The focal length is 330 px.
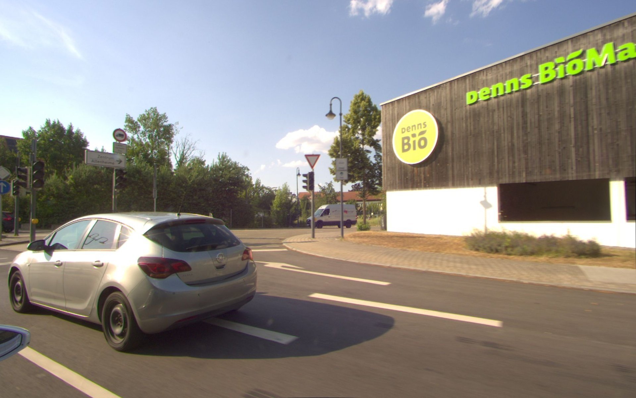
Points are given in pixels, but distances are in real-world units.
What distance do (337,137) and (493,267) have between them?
15.0 metres

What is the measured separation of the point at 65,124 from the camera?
148 ft

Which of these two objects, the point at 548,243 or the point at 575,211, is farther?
the point at 575,211

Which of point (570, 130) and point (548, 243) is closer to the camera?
point (548, 243)

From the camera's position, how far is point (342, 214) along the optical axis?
36.4 meters

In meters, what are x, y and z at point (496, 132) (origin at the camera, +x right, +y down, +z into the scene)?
(8.65, -3.40, 15.82)

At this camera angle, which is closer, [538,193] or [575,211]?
[575,211]

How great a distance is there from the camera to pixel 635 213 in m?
16.0

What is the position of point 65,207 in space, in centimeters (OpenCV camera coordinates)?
(-2304, 21, 2956)

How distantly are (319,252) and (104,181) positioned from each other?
2856 cm

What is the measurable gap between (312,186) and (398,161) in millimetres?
6660

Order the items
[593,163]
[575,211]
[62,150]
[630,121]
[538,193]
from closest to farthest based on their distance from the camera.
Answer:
[630,121] → [593,163] → [575,211] → [538,193] → [62,150]

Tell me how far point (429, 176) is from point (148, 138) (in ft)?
178

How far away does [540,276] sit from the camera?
721 cm

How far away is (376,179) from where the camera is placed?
23.9m

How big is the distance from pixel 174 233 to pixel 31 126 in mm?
55367

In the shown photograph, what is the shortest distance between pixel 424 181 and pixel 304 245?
29.8 feet

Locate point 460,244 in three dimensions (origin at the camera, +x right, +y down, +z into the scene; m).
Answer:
(5.90, 1.57, 13.47)

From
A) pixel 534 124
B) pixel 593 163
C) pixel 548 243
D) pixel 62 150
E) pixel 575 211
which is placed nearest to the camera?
pixel 548 243

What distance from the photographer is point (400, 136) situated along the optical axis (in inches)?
778

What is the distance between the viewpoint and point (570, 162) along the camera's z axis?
1347 cm

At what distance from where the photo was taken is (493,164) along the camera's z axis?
15.9 metres

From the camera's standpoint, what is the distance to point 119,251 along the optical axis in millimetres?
3596
